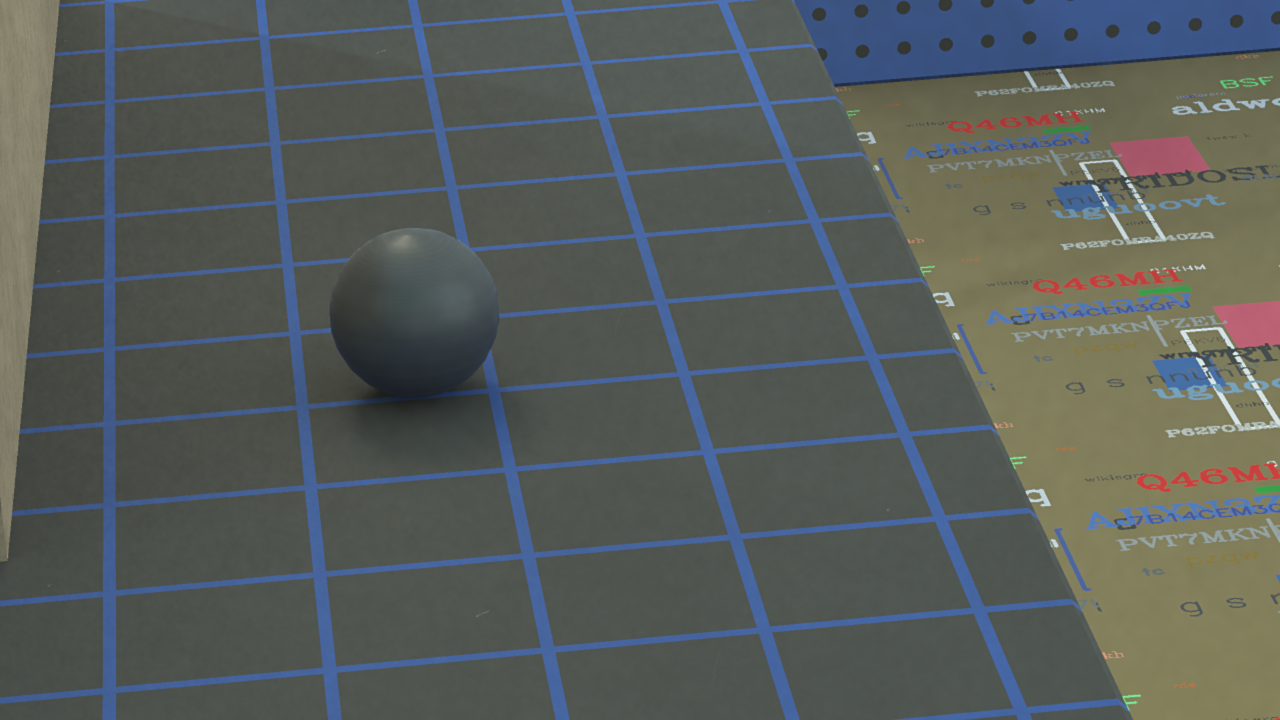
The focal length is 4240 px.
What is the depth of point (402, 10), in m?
1.262
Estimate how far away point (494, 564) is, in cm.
91.5
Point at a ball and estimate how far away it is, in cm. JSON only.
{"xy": [414, 312], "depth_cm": 97.5}
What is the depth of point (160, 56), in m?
1.233
